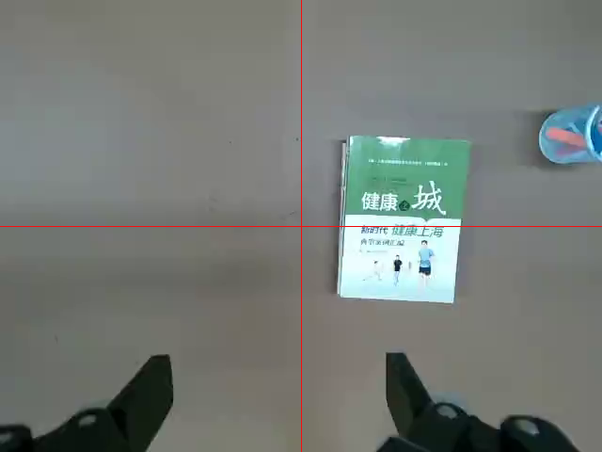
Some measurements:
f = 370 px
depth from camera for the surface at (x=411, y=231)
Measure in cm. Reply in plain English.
53.8 cm or so.
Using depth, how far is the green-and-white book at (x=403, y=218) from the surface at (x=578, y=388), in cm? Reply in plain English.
Around 43.6 cm.
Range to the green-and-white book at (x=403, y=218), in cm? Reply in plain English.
Maybe 53.5 cm.
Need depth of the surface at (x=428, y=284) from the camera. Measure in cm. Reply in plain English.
I'd estimate 54.9 cm.
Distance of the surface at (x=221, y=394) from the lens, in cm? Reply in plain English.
Somewhere near 61.5 cm.
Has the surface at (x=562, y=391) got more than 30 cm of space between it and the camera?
Yes.
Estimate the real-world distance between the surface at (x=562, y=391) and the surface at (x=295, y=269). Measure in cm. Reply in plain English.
They're about 50.1 cm apart.
